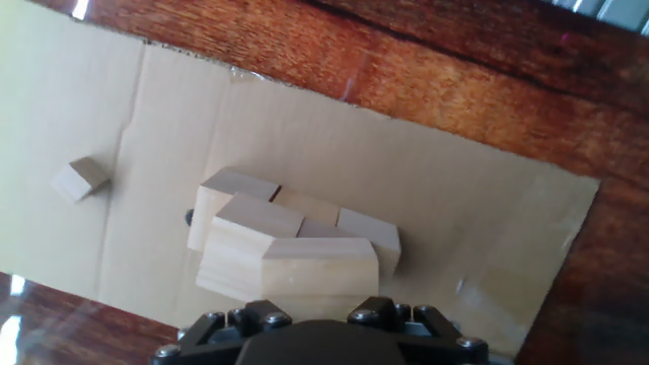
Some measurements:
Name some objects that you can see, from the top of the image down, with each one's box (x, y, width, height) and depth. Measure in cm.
- cardboard sheet: [0, 4, 598, 350], 43.6 cm
- wooden block: [52, 157, 57, 45], 42.8 cm
- wooden block: [188, 167, 91, 84], 38.7 cm
- wooden block: [273, 187, 67, 39], 41.4 cm
- wooden block: [196, 194, 107, 107], 33.1 cm
- wooden block: [337, 208, 64, 68], 40.2 cm
- wooden block: [297, 218, 61, 20], 36.4 cm

